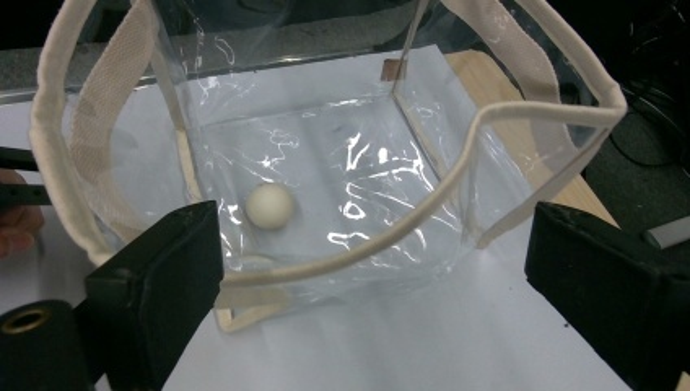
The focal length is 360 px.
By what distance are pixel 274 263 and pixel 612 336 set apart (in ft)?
0.859

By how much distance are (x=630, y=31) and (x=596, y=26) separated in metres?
0.187

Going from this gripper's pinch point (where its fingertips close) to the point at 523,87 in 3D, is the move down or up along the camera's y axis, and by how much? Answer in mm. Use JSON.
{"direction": "up", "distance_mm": 76}

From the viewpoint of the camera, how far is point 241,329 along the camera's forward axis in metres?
0.276

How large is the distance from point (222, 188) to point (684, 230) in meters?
1.471

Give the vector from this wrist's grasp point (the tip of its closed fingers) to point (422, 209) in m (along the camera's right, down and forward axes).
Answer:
(0.019, -0.001, 0.013)

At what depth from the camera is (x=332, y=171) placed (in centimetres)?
35.7

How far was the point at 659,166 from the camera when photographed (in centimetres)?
129.5

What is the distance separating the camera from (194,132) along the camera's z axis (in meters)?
0.353

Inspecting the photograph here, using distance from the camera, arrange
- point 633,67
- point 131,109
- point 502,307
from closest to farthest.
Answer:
point 502,307, point 131,109, point 633,67

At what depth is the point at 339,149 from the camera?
0.371m

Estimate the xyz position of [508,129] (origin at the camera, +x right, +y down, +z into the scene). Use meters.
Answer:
(0.197, -0.078, 0.423)

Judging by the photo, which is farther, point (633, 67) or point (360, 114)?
point (633, 67)

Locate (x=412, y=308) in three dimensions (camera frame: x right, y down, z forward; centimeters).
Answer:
(5.8, 9.7, 30.3)

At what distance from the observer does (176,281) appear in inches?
2.72

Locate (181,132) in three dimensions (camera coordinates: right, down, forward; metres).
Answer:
(-0.161, -0.062, 0.349)

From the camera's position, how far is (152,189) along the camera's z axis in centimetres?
32.1

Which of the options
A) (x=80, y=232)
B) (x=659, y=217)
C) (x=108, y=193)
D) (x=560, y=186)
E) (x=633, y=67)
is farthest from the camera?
(x=633, y=67)

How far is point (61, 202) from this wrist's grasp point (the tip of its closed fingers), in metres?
0.105

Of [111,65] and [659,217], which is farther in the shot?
[659,217]

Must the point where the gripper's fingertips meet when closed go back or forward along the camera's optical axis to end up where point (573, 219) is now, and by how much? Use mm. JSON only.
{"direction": "back", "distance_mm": 31}

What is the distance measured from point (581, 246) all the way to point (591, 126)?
109mm

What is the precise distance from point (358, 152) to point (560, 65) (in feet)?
0.693

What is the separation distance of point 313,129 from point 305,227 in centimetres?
11.3

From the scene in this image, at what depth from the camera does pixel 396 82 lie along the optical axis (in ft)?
1.301

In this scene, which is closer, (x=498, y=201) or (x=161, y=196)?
(x=161, y=196)

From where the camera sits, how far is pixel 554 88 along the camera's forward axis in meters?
0.205
